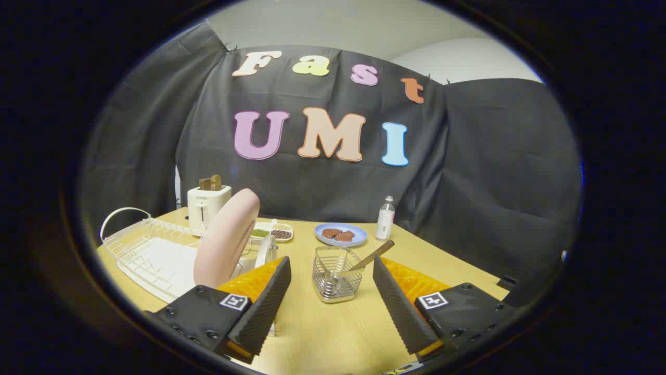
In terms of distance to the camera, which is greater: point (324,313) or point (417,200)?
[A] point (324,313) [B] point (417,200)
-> [B]
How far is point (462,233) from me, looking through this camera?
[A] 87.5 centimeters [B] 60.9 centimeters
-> [A]
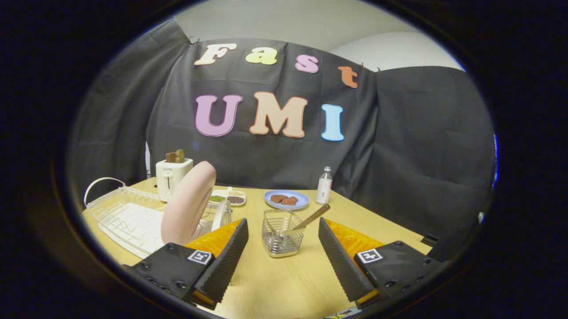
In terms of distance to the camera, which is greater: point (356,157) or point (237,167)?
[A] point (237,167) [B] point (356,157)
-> [B]
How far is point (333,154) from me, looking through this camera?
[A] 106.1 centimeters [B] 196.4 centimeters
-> [A]
